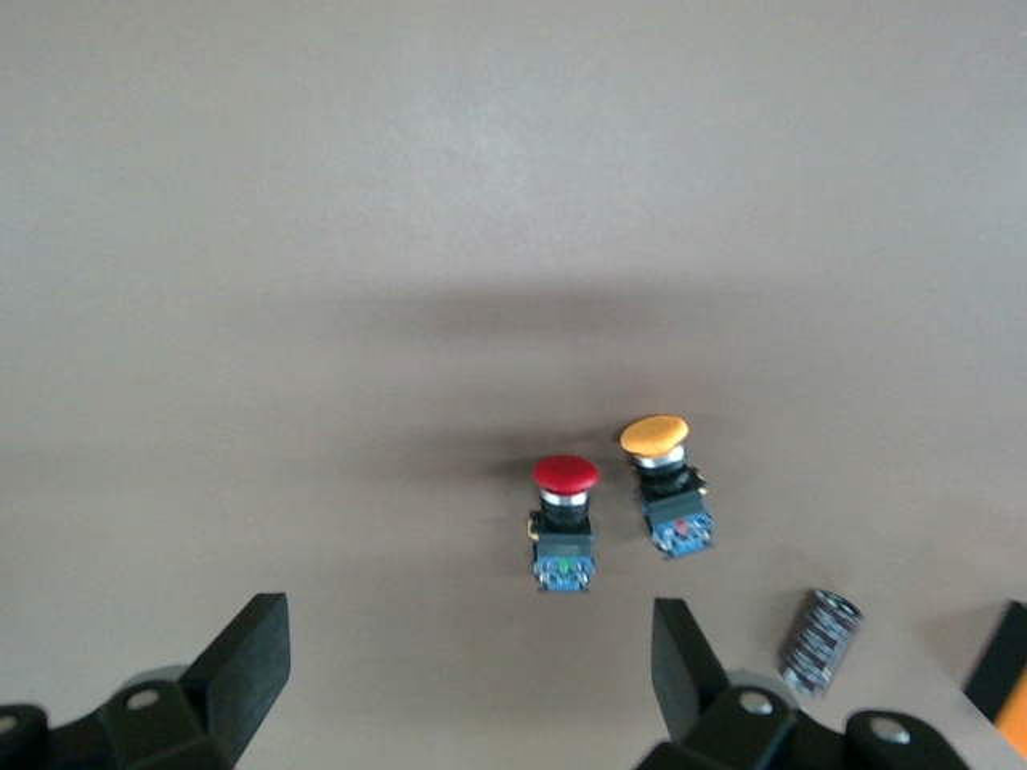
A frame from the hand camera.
Which direction, right or left in the image, do you nudge the small dark cylinder @ (819,637) to move it nearer the red button @ (565,523)?
[1] left
[2] right
1
To start with the rightmost of the two items in the image, which should the arm pick up, the red button @ (565,523) or the small dark cylinder @ (819,637)?
[1] the small dark cylinder
[2] the red button
1
